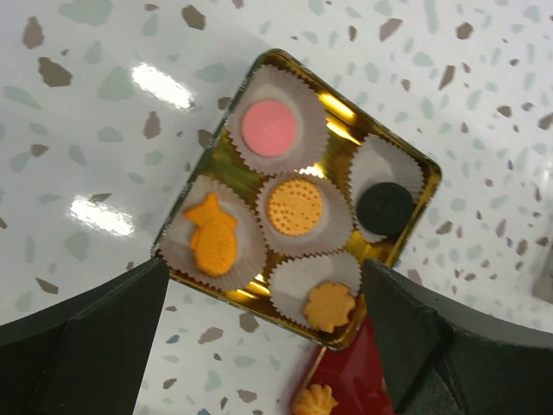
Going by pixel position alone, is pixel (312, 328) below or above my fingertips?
below
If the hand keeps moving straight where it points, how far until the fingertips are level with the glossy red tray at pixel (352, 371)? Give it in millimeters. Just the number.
22
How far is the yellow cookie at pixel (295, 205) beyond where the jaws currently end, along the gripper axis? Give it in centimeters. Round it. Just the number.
11
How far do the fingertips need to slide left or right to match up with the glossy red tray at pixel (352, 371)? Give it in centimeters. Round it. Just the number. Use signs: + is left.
-8
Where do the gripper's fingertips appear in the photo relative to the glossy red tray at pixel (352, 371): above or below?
above
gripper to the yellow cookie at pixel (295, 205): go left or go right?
right
